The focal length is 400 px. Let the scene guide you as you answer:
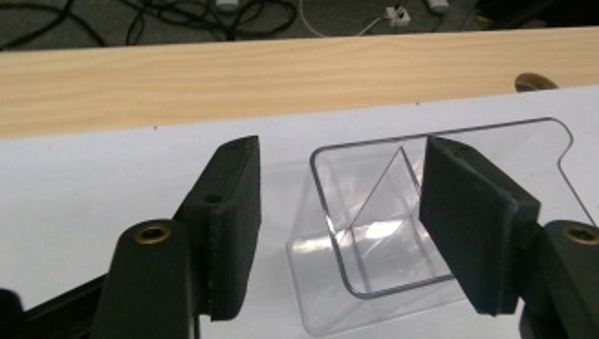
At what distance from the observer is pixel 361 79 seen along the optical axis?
34.3 cm

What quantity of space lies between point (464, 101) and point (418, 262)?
14.9cm

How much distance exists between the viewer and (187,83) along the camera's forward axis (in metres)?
0.319

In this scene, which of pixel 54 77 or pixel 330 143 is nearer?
pixel 330 143

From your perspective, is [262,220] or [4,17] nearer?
[262,220]

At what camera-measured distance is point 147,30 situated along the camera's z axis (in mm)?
1157

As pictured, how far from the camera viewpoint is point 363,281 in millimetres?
236

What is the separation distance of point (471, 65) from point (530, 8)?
973 millimetres

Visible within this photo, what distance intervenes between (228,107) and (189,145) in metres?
0.057

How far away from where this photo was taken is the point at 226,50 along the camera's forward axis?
34.1 centimetres

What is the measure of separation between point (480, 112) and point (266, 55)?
18.6cm

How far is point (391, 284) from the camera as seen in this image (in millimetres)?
238

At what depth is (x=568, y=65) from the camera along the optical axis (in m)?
0.387

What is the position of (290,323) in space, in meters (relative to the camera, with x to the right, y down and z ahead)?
(-0.005, 0.085, 0.221)

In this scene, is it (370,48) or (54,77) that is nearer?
(54,77)

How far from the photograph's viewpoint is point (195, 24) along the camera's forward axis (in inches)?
47.13

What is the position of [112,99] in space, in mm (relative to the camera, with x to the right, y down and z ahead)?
(-140, -52, 304)

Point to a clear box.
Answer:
(385, 228)
